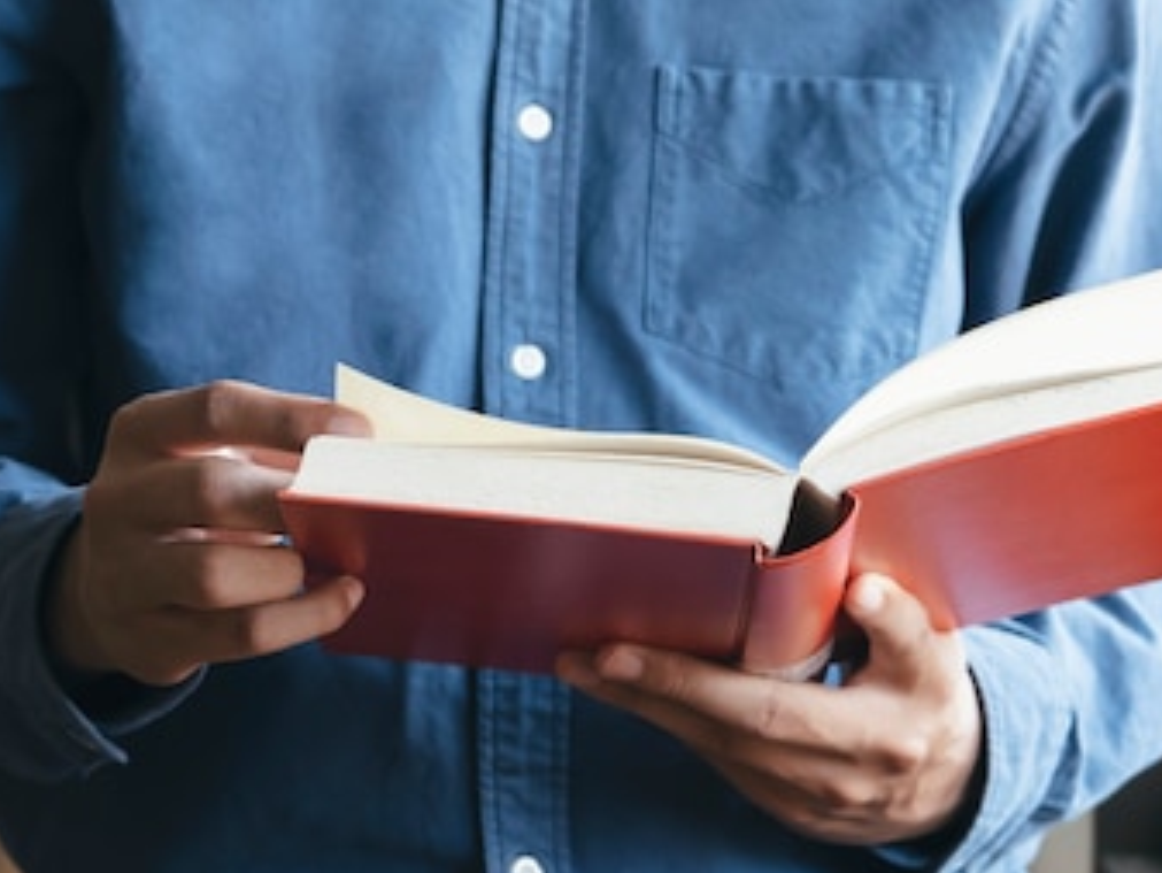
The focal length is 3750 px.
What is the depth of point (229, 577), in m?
1.22
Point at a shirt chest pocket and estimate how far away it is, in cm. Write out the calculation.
Pixel: (794, 222)
Edge pixels: (767, 381), (818, 81)
Apparent size = √((818 - 767)² + (381 - 81)²) = 304 px
True size ≈ 11.8 cm
Distance from the camera = focal length · true size / apparent size = 3750 · 11.8 / 304 = 145.6 cm
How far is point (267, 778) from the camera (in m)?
1.43
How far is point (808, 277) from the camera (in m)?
1.45
